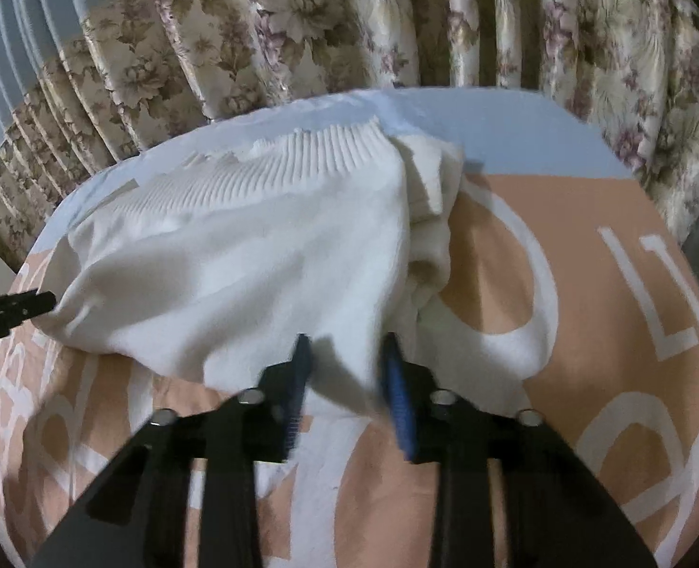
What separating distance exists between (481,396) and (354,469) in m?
0.068

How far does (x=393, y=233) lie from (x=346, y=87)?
57.2 cm

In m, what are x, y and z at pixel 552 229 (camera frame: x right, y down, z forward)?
(0.145, -0.037, 0.171)

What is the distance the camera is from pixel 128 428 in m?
0.134

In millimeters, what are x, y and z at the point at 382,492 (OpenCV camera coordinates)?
(15, 93, 106)

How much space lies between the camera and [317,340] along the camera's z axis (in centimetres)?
12.7

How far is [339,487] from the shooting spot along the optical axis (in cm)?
11.0

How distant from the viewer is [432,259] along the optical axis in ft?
0.481

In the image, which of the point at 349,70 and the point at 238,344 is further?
the point at 349,70

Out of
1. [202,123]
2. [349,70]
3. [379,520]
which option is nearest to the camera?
[379,520]

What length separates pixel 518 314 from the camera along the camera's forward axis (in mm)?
141

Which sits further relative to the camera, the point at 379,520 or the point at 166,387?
the point at 166,387

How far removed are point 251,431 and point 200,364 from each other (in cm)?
9.0

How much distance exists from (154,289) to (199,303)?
4.5cm

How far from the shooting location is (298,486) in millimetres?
113

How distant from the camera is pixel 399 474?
0.110 meters

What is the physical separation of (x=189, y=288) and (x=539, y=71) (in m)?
0.666

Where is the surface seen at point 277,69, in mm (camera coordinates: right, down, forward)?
(-133, -401, 433)

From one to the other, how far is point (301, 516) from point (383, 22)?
2.008 ft

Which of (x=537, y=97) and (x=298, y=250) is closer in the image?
(x=298, y=250)

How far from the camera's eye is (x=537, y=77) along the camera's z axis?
0.388 metres

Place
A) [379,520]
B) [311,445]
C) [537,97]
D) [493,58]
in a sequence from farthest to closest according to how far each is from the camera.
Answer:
[493,58] → [537,97] → [311,445] → [379,520]

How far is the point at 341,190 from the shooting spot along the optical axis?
0.175m
